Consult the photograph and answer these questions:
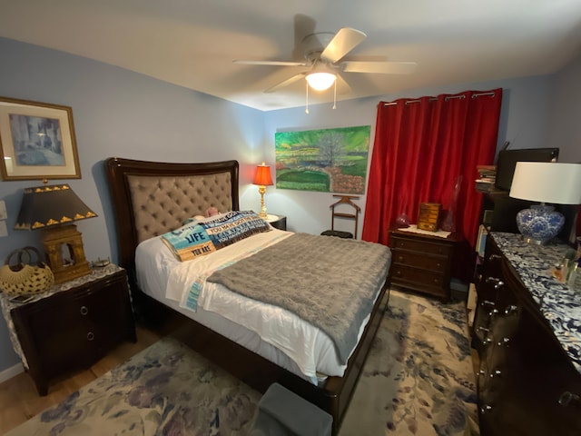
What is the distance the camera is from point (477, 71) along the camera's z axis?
2.21 m

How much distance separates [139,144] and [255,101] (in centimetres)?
159

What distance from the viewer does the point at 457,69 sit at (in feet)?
7.10

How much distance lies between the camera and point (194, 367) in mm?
1875

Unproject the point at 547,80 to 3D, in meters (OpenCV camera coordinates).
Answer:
(2.38, -1.27, 2.25)

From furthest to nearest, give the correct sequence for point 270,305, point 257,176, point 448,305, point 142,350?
point 257,176, point 448,305, point 142,350, point 270,305

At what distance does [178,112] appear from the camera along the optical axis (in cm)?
263

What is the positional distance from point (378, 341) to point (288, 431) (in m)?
1.28

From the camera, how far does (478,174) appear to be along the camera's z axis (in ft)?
8.36

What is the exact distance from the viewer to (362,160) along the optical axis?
323 centimetres

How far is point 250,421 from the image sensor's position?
1.48 meters

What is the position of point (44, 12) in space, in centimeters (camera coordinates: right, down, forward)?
(-136, -114, 135)

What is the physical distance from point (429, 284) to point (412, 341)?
2.79 ft

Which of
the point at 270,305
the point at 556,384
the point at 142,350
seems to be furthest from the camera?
the point at 142,350

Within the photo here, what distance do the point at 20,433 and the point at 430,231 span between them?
3.60m

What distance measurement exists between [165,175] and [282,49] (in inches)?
64.3

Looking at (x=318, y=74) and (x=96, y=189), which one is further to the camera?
(x=96, y=189)

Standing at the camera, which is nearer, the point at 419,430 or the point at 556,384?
the point at 556,384

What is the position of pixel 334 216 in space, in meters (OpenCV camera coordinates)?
(0.65, -0.02, 3.59)

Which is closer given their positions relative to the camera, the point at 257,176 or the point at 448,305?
the point at 448,305

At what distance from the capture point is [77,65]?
189 centimetres

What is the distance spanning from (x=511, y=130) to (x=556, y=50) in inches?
31.7

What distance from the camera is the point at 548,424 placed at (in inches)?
29.3
